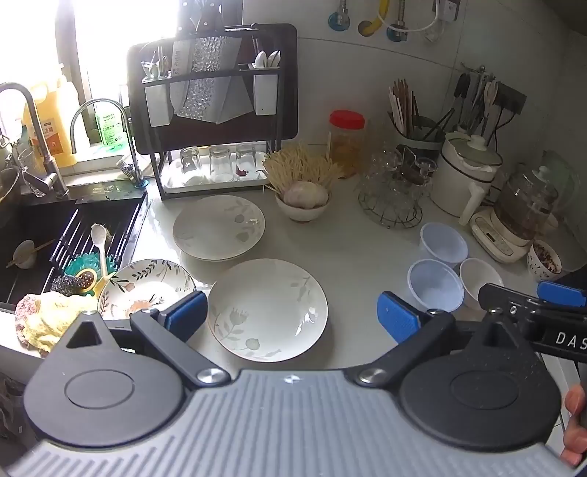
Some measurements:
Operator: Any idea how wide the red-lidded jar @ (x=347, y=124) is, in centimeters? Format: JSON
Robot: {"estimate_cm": 9.3}
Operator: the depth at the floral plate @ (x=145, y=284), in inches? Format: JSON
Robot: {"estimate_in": 17.6}
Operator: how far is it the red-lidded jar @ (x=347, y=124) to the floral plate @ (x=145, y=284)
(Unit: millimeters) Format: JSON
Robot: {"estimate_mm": 585}
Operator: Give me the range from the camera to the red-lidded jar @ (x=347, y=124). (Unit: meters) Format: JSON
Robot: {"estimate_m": 0.653}
